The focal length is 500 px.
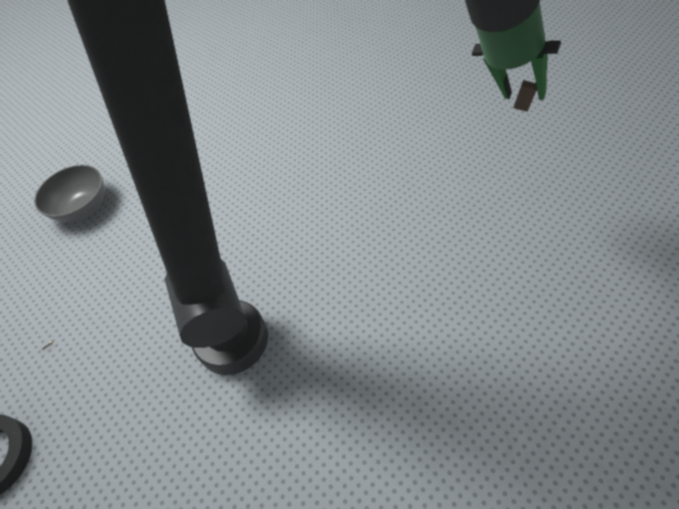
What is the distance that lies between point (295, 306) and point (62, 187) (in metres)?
0.561

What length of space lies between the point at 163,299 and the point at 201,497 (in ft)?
1.065

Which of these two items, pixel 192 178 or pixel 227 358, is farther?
pixel 227 358

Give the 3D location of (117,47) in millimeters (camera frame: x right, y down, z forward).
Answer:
(-159, -148, 354)

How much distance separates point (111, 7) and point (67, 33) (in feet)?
4.228

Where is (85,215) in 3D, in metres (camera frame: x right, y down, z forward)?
(-0.477, -0.073, 0.930)

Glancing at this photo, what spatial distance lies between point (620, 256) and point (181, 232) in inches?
25.72

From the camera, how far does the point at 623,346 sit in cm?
69.0

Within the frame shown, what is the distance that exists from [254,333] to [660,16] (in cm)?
111.5

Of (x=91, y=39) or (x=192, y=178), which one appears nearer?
(x=91, y=39)

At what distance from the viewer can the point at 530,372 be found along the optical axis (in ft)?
2.246

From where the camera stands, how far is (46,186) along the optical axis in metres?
0.961

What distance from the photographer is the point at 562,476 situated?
608mm

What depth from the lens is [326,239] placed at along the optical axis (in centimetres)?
86.0

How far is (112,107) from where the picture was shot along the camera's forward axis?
0.398 m

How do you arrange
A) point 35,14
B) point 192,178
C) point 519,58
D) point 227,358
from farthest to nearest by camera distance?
point 35,14, point 227,358, point 519,58, point 192,178

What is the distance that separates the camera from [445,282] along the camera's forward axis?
782 millimetres

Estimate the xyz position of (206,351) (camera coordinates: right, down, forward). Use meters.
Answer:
(-0.195, 0.142, 0.726)

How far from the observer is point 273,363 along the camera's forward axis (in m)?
0.740

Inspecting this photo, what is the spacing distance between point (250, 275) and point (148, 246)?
8.45 inches

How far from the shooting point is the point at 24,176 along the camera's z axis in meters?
1.054

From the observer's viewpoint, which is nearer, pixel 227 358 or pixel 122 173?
pixel 227 358

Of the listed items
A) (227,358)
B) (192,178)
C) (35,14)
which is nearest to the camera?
(192,178)
